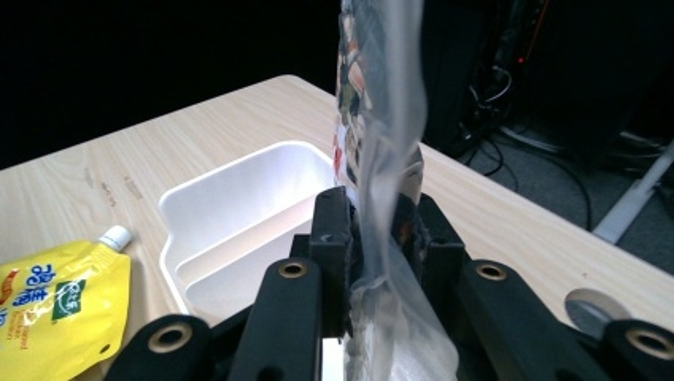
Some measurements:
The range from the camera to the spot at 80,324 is 25.5 cm.
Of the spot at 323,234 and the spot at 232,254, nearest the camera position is the spot at 323,234.
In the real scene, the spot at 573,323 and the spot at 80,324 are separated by 37.4 cm, point to point.
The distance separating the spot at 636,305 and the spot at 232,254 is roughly 32.0 cm.
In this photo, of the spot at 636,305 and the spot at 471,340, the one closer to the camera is the spot at 471,340.
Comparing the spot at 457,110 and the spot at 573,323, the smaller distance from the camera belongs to the spot at 573,323.
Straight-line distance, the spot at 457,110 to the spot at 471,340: 135.0 cm.
